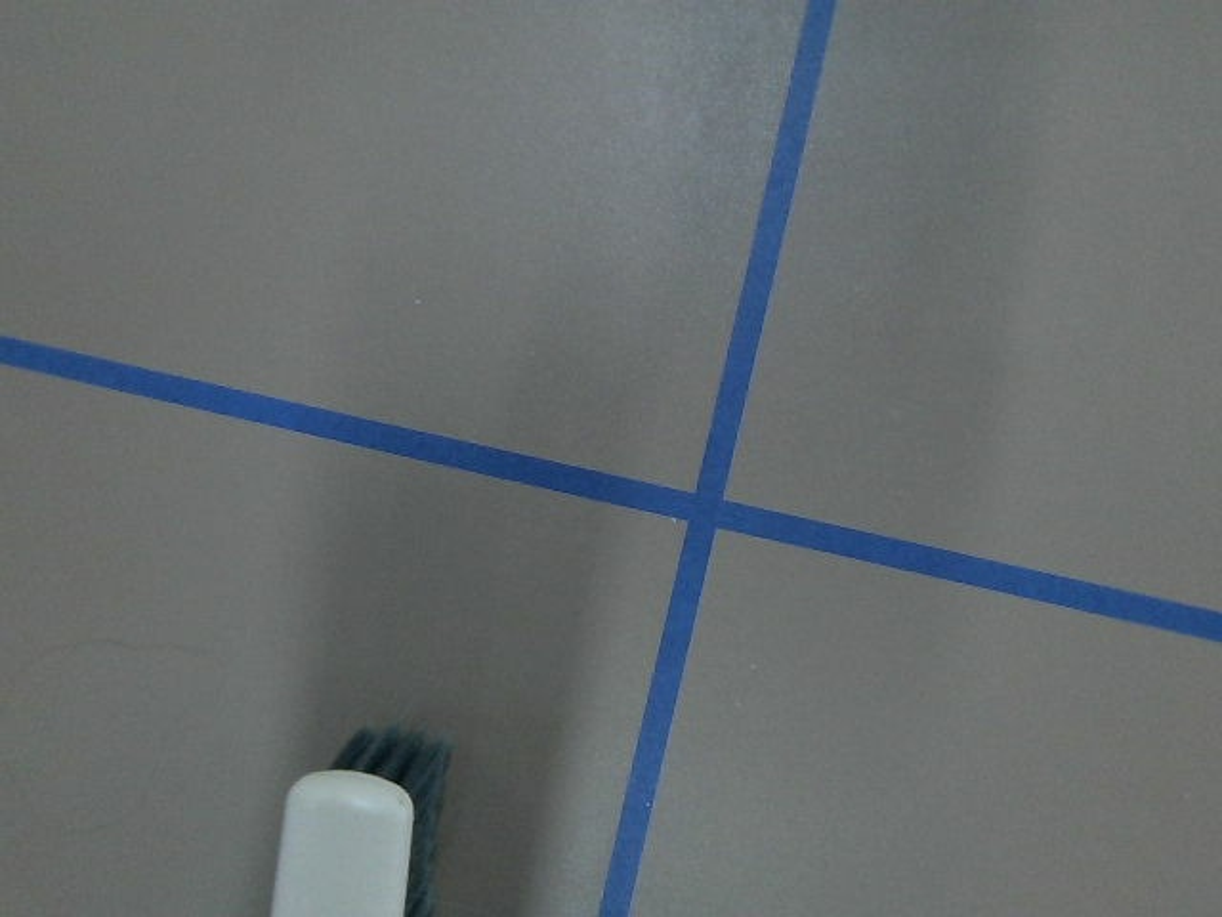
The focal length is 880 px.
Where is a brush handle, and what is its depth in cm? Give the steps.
Location: (346, 839)
Endpoints: (282, 841), (409, 852)
Apparent size = √((409 − 282)² + (852 − 841)²) = 127 px
Actual size ≈ 3.6 cm
Depth = focal length × actual size ÷ apparent size = 880 × 3.6 ÷ 127 = 24.9 cm
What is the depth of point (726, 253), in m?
0.310
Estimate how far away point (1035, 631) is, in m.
0.299
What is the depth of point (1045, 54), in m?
0.308
